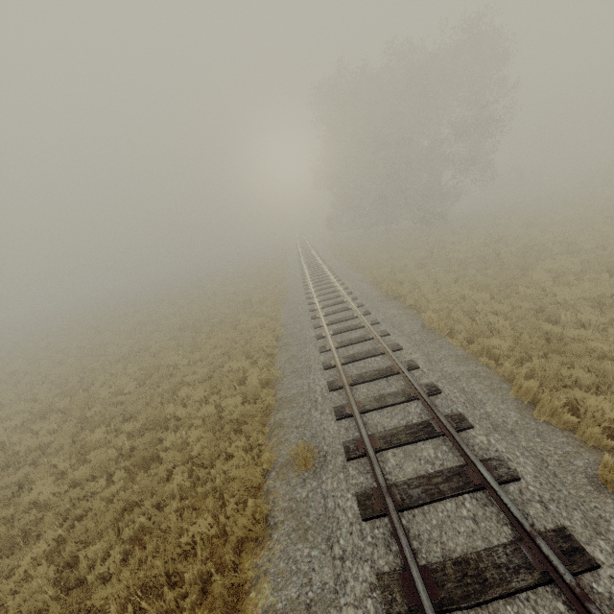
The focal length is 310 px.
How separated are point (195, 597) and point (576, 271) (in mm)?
16192

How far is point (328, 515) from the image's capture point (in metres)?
5.06

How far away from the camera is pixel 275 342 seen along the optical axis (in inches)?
520

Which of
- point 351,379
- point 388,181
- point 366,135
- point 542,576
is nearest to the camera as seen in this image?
point 542,576

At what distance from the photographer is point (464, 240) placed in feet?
75.4

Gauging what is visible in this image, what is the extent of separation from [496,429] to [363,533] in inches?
125

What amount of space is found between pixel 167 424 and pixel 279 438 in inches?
178

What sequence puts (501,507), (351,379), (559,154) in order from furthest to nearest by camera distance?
(559,154), (351,379), (501,507)

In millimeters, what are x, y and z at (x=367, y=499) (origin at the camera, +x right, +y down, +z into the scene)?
(984, 3108, 4961)

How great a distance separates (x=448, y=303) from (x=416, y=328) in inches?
103

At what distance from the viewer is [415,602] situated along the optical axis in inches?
141

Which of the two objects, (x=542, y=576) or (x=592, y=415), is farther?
(x=592, y=415)

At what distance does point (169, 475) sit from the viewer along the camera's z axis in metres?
7.73

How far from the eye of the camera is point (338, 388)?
26.9 feet

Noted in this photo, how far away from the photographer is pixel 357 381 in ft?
27.1

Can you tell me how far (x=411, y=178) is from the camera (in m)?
28.8

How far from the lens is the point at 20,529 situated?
6.73m

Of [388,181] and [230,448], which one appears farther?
[388,181]

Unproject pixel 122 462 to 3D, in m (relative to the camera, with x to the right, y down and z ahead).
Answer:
(-5.00, 4.22, 8.31)

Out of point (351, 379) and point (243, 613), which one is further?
point (351, 379)
